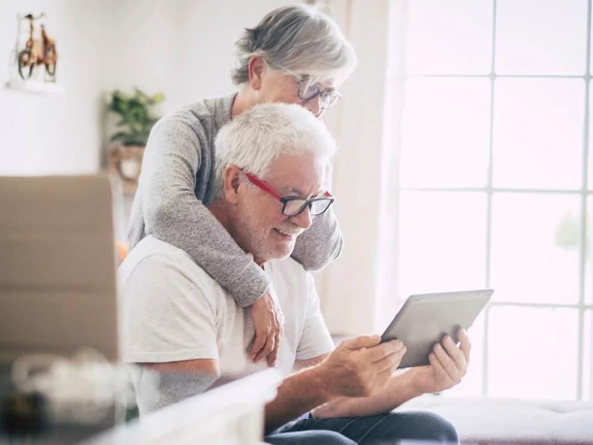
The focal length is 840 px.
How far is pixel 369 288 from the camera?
13.0 feet

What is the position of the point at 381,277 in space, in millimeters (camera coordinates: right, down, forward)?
(420, 271, 4122)

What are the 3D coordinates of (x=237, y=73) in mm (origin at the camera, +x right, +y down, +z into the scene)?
(-158, -398, 2240)

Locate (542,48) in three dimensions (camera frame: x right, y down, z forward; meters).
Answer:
(1.22, -0.87, 4.17)

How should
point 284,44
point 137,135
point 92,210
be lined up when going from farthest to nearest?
1. point 137,135
2. point 284,44
3. point 92,210

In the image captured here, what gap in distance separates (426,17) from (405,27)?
0.19 metres

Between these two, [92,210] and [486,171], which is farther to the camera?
[486,171]

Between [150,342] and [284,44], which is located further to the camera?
[284,44]

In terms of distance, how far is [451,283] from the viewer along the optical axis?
14.0ft

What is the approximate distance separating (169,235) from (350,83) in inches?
96.3

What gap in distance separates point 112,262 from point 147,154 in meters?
0.92

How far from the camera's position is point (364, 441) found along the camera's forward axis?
179cm

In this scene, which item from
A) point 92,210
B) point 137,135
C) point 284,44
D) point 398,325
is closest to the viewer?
point 92,210

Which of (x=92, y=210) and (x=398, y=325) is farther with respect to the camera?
(x=398, y=325)

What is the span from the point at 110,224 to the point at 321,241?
0.84 metres

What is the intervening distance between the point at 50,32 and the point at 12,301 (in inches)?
106

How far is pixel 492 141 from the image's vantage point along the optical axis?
421cm

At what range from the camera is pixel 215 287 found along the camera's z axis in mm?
1679

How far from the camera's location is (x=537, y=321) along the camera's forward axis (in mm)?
4175

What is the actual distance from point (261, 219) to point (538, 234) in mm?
2742

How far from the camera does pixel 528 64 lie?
4.19 m

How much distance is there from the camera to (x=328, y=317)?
3.99 m

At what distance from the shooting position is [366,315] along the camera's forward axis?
13.0 ft
